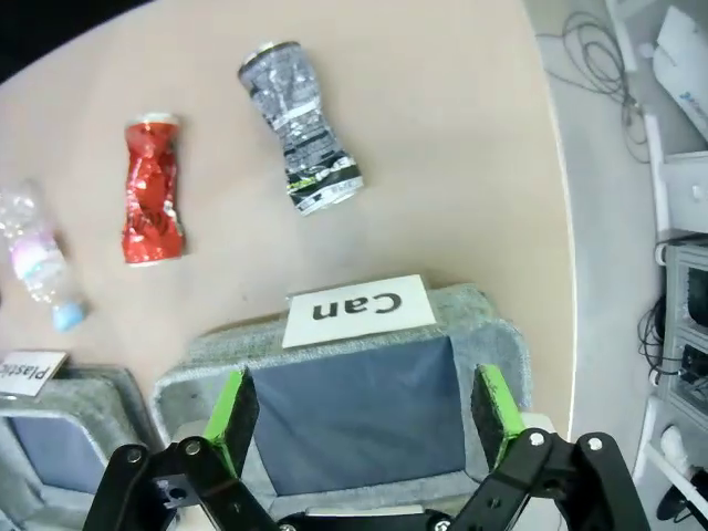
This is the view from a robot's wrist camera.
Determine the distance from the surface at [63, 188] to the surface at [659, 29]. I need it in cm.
The surface at [63, 188] and the surface at [659, 29] are 178.6 centimetres apart.
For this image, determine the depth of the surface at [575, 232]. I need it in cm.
Relative to the camera, the surface at [575, 232] sits at a depth of 112.9 centimetres.
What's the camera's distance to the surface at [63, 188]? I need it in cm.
The surface at [63, 188] lies at roughly 33.6 centimetres from the camera.
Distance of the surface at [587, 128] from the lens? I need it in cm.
In this image, the depth of the surface at [587, 128] is roughly 107.0 centimetres.
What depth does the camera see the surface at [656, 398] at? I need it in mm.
From where the picture was taken, the surface at [656, 398] is about 1191 millimetres away.
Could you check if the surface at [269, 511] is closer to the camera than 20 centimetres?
No
